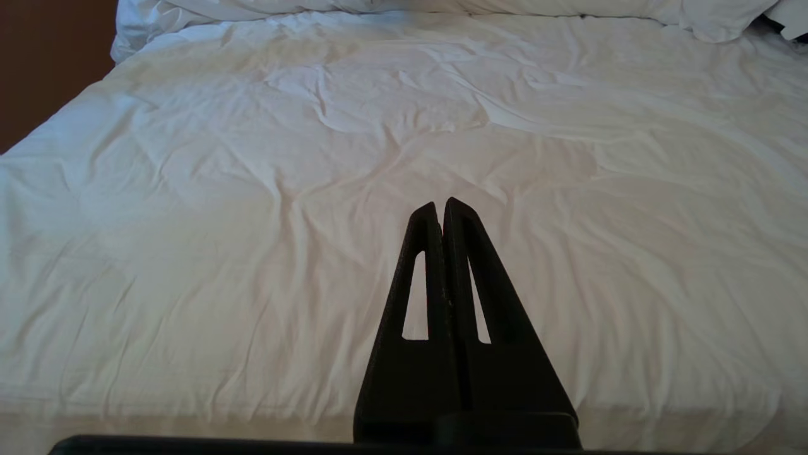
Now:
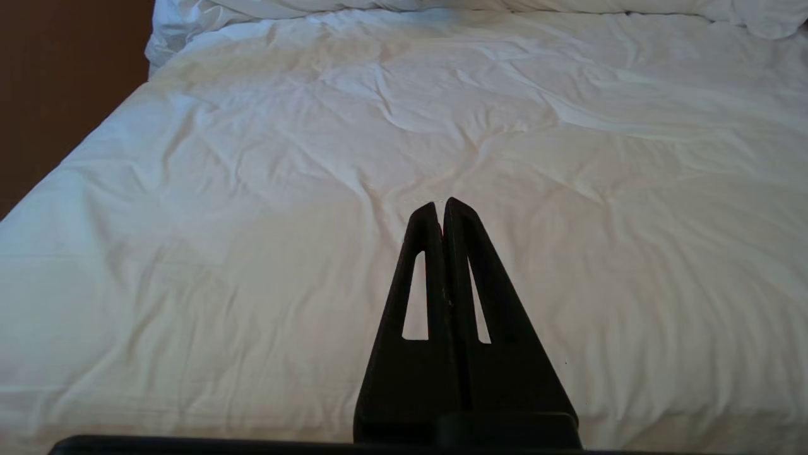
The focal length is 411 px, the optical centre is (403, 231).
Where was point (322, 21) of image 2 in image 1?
[280, 23]
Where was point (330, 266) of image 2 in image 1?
[226, 261]
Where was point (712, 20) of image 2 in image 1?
[664, 24]
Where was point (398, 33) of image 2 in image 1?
[350, 35]
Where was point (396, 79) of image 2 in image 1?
[337, 81]
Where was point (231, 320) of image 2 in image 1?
[121, 312]
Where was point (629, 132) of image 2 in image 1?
[551, 133]
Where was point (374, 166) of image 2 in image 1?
[293, 165]
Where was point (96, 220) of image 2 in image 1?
[13, 215]
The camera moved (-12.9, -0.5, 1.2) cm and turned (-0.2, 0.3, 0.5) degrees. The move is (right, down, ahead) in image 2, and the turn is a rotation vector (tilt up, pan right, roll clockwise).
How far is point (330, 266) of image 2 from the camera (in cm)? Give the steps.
Match in image 1: (226, 261)
Lens distortion: small
Without the rotation = (226, 261) rotated by (0.2, -0.3, -0.5) degrees = (224, 261)
Disparity in x = 224 − 330 = -106 px
Pixels from centre = 224 − 403 = -179 px
Depth = (focal length × move right − pixels from centre × move ahead) ÷ disparity = (411 × (-12.9) − (-179) × 1.2) ÷ (-106) = (-5301.9 − (-214.8)) ÷ (-106) = -5087.1 ÷ (-106) = 48.0 cm
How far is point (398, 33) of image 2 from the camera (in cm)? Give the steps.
Match in image 1: (350, 35)
Lens distortion: small
Without the rotation = (350, 35) rotated by (0.2, -0.3, -0.5) degrees = (346, 34)
Disparity in x = 346 − 398 = -52 px
Pixels from centre = 346 − 403 = -57 px
Depth = (focal length × move right − pixels from centre × move ahead) ÷ disparity = (411 × (-12.9) − (-57) × 1.2) ÷ (-52) = (-5301.9 − (-68.4)) ÷ (-52) = -5233.5 ÷ (-52) = 100.6 cm
